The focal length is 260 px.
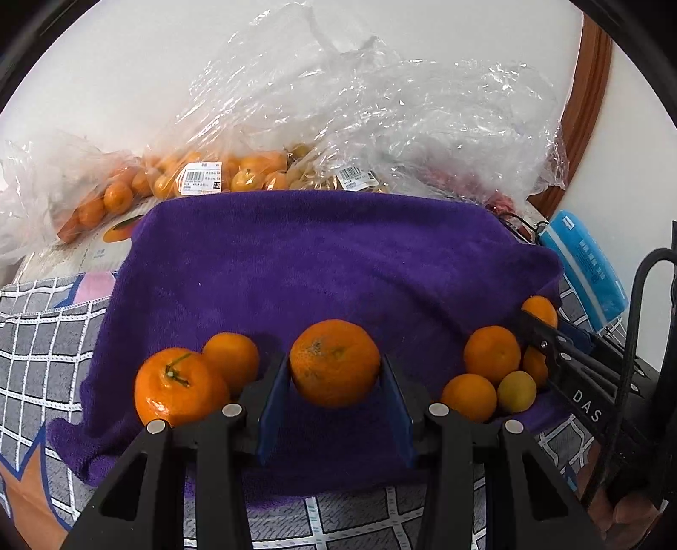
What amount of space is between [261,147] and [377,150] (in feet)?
0.40

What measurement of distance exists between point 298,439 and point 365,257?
144 millimetres

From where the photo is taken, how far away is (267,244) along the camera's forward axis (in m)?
0.21

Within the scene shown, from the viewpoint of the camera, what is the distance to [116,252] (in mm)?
186

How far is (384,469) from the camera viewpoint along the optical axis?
3.39 inches

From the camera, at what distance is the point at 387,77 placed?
0.20 m

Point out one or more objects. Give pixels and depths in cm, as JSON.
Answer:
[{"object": "purple towel", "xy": [322, 262], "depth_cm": 20.5}, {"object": "large mandarin", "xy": [335, 361], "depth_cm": 10.2}]

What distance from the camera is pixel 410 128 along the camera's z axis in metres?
0.22

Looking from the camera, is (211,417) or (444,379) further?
(444,379)

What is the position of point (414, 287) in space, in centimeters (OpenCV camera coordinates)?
(5.8, 0.9, 19.5)

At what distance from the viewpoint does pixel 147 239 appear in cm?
15.8

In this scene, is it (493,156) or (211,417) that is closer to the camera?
(211,417)

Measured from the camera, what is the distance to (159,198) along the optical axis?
0.24m

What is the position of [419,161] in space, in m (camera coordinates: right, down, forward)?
(0.081, -0.116, 0.239)

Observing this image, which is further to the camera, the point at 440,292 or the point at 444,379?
the point at 440,292

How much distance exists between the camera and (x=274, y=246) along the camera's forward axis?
20.9 cm

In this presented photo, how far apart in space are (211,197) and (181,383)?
164 mm

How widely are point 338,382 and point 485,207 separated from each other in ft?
0.97
